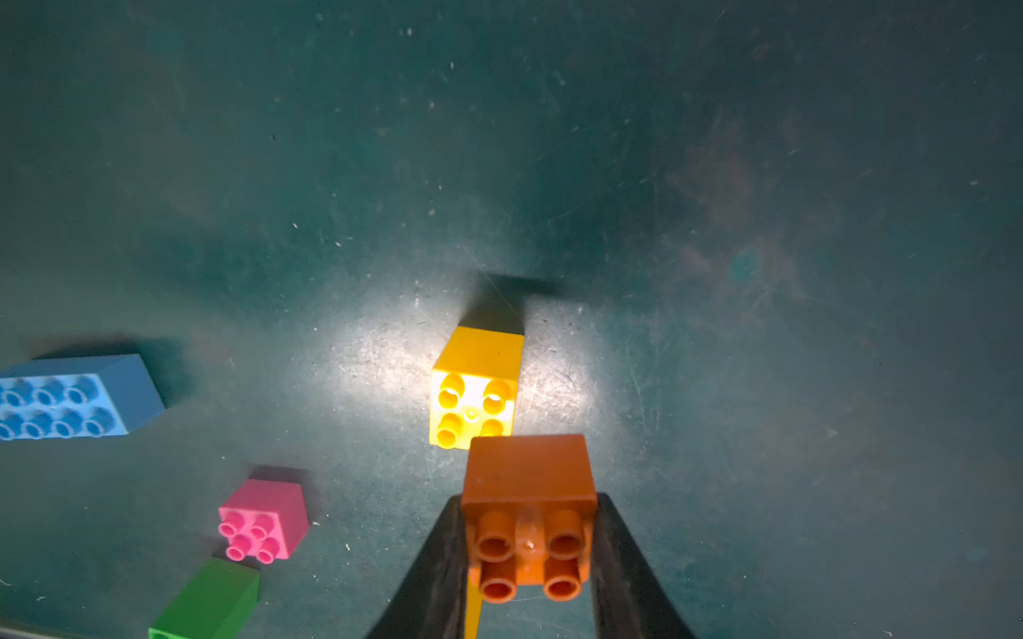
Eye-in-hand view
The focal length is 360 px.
<question>What gripper opening do I need for the orange square brick at <527, 493>?</question>
<answer>Approximately 3.0 centimeters.</answer>
<question>Edge to edge, how wide is the yellow brick at <474, 378>?</question>
<answer>It's about 3.2 centimeters across.</answer>
<question>The yellow brick at <474, 378>: how long?</question>
<answer>Around 4.8 centimeters long.</answer>
<question>Which is at a greater distance from the camera, the orange square brick at <527, 493> or the yellow brick at <474, 378>?</question>
<answer>The yellow brick, it's more distant.</answer>
